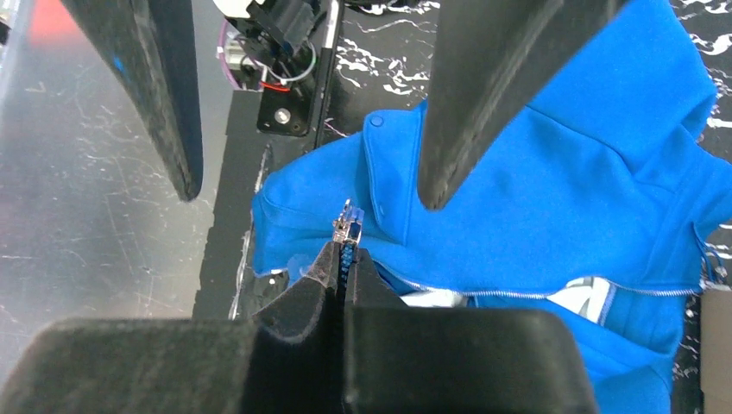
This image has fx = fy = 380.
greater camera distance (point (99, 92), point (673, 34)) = Point (99, 92).
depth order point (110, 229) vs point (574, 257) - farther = Point (110, 229).
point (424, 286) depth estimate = 40 cm.
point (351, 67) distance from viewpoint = 49 cm.
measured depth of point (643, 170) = 38 cm.
